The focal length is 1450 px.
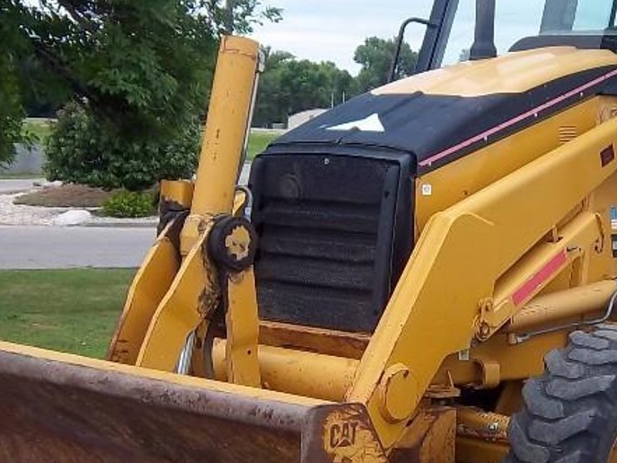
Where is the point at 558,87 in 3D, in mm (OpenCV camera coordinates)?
(972, -559, 5636)

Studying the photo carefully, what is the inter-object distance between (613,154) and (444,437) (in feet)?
4.67

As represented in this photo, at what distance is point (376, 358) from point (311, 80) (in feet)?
147

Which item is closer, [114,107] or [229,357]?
[229,357]

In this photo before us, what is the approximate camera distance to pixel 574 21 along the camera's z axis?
252 inches

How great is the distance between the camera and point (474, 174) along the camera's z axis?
5346 millimetres

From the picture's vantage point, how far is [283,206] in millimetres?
5549

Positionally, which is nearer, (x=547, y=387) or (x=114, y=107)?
(x=547, y=387)

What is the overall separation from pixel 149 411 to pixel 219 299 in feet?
2.44

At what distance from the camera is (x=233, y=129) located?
5.35 metres

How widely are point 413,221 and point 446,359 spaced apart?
509mm

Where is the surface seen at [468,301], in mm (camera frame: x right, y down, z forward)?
(559, 245, 5038)

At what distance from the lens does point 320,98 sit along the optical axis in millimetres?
44844

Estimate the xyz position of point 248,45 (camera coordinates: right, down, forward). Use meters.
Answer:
(-0.22, -0.68, 5.43)

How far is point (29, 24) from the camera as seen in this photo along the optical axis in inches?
493

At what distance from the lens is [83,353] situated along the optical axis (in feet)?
34.6

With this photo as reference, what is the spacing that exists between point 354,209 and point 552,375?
3.17 ft

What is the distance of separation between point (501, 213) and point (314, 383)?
36.0 inches

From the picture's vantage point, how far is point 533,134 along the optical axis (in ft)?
18.2

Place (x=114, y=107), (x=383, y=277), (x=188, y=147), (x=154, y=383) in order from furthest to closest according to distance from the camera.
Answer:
(x=188, y=147), (x=114, y=107), (x=383, y=277), (x=154, y=383)

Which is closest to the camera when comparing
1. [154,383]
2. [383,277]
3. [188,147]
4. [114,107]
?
[154,383]

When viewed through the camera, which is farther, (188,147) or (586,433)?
(188,147)

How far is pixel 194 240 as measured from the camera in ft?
17.1
